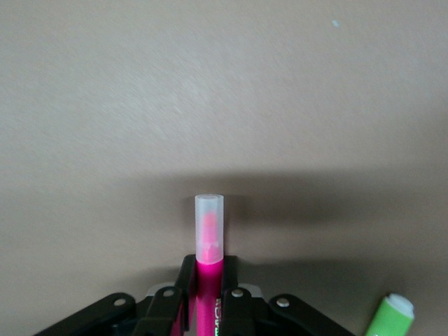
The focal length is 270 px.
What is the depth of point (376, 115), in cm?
14.5
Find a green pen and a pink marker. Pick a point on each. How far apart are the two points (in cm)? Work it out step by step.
Green pen: pixel (393, 320), depth ≈ 14.6 cm
Pink marker: pixel (208, 204), depth ≈ 13.5 cm
Offset across the image ≈ 11.8 cm
Depth offset = 14.6 - 13.5 = 1.1 cm
Total distance = √(offset across the image² + depth offset²) = √(11.8² + 1.1²) = 11.9 cm
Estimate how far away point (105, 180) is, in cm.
15.2
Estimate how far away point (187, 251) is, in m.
0.155
